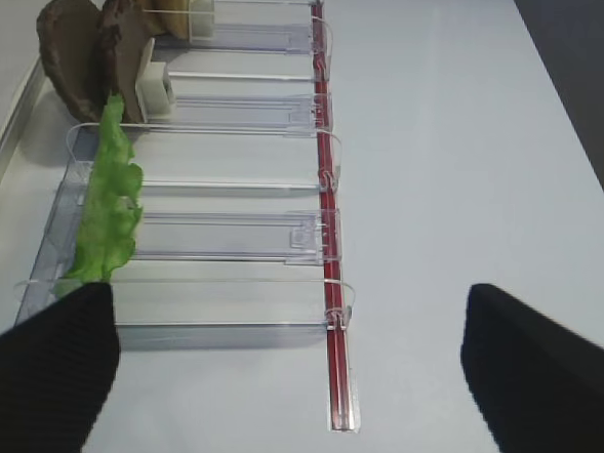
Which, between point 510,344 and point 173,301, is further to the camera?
point 173,301

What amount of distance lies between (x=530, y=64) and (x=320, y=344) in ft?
1.097

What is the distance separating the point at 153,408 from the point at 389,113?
278 mm

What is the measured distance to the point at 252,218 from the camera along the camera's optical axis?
34.1 cm

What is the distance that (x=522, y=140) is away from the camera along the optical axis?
39.9 cm

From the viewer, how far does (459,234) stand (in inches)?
13.56

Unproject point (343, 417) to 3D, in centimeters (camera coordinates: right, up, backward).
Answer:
(2.2, -10.1, -27.2)

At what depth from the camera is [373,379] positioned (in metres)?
0.285

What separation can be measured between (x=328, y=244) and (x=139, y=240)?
0.124 meters

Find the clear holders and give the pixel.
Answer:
(220, 236)

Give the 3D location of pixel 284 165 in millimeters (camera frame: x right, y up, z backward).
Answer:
(-13, 45, -369)

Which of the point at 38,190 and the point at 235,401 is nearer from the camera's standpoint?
the point at 235,401

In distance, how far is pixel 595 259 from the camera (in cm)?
34.0

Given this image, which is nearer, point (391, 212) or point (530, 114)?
point (391, 212)

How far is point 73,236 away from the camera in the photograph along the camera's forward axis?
0.324 metres

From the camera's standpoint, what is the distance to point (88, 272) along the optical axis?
0.250 m

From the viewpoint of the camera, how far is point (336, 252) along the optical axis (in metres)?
0.330

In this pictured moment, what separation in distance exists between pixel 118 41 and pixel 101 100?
47 mm
